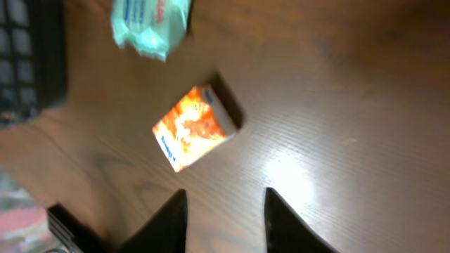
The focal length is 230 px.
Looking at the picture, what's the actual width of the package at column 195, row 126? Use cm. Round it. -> 5 cm
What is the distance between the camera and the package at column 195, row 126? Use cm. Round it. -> 20 cm
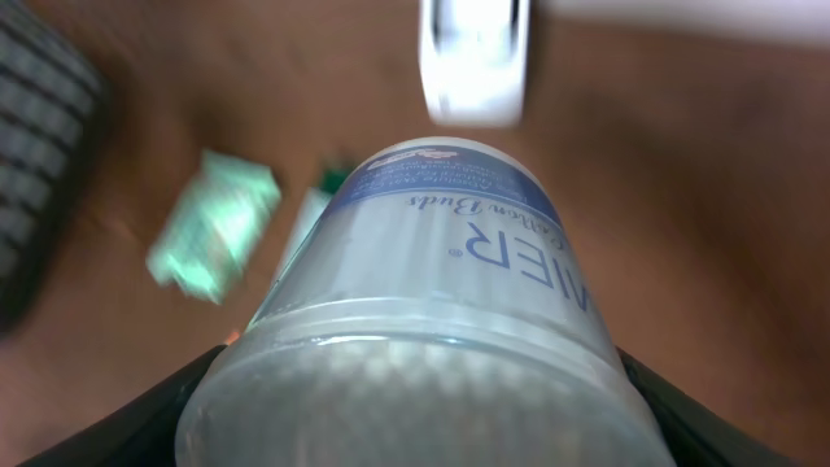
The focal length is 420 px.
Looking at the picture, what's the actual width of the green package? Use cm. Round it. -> 8 cm
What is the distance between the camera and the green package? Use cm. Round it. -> 39 cm
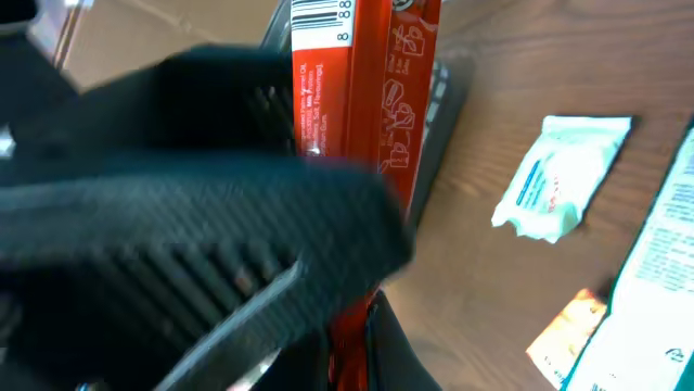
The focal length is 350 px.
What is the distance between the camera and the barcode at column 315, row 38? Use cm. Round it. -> 7 cm
